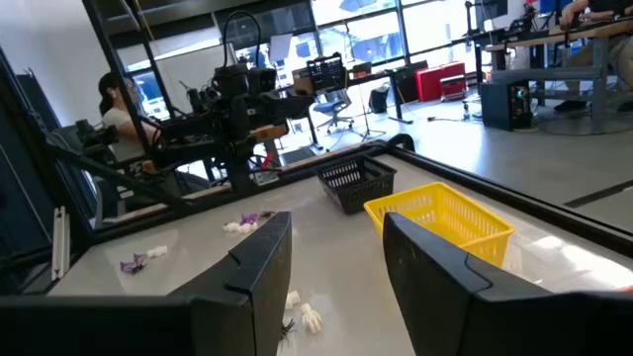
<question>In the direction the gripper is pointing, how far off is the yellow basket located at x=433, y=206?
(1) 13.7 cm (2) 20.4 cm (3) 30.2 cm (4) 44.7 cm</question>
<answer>(3)</answer>
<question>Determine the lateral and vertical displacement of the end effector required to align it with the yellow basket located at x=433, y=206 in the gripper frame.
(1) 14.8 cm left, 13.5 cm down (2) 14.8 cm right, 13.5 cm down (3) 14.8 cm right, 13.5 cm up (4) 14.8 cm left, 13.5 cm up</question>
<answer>(2)</answer>
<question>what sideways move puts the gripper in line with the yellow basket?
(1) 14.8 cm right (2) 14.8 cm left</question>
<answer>(1)</answer>
